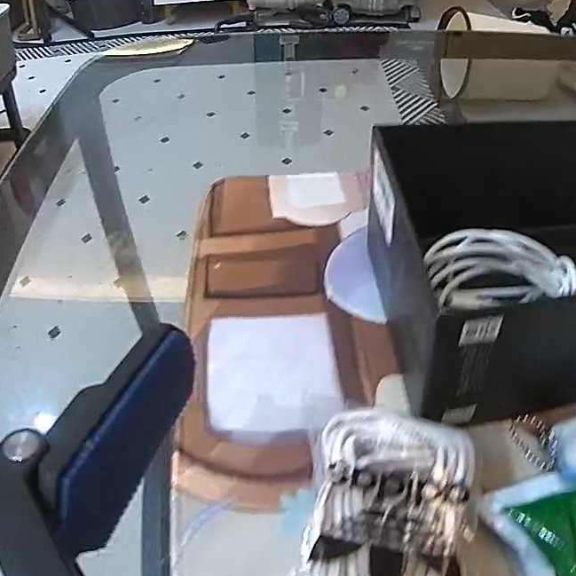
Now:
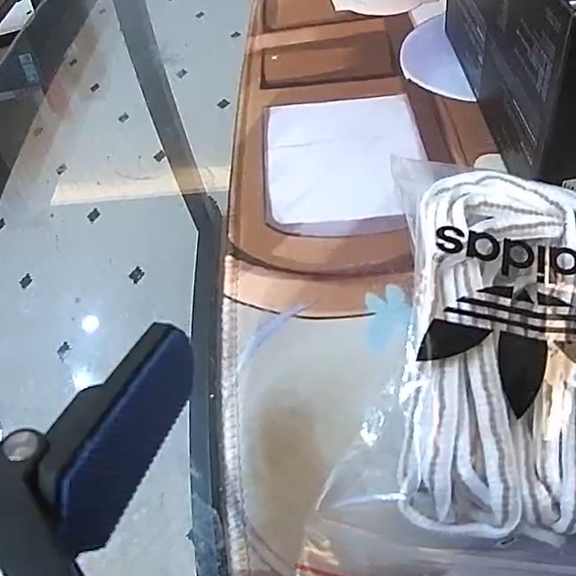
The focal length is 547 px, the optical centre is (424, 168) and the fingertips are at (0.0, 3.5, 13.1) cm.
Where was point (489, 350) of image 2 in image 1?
[363, 556]
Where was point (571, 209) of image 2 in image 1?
[441, 445]
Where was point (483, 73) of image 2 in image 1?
[393, 296]
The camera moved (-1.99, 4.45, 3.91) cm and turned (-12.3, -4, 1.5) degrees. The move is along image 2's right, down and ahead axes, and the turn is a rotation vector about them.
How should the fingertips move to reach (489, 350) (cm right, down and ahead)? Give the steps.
In image 1: (363, 556)
Lens distortion: too large to triangulate
Depth by eye ≈ 11.3 cm
Right of the camera ≈ 1.4 cm
Down from the camera ≈ 3.9 cm
Offset = (right, down, depth) - fingertips = (1.4, 3.9, 11.3) - (0.0, 3.5, 13.1) = (1.4, 0.4, -1.8) cm
Between the fingers? yes
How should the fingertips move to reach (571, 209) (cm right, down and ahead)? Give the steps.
In image 1: (441, 445)
Lens distortion: too large to triangulate
Depth by eye ≈ 14.3 cm
Right of the camera = (x - centre x) · depth / focal length = (571 - 424) · 14.3 / 547 = 3.8 cm
Down from the camera = (y - centre y) · depth / focal length = (209 - 168) · 14.3 / 547 = 1.1 cm
Offset = (right, down, depth) - fingertips = (3.8, 1.1, 14.3) - (0.0, 3.5, 13.1) = (3.8, -2.4, 1.2) cm
Between the fingers? no
